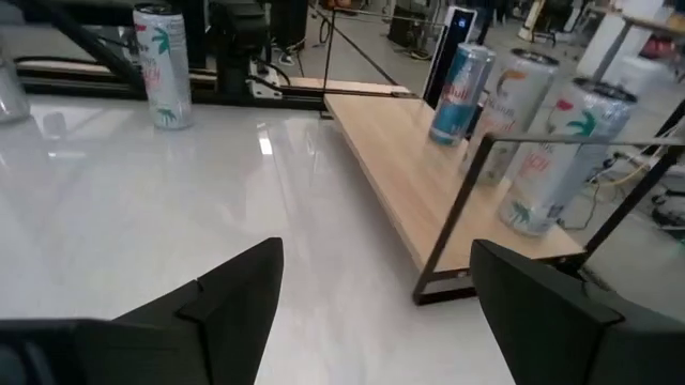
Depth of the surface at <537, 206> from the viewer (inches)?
13.9
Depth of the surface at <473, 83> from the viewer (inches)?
18.5
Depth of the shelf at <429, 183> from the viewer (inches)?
16.8
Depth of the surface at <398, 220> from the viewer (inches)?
14.2
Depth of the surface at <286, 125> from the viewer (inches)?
23.3
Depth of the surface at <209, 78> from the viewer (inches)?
23.8
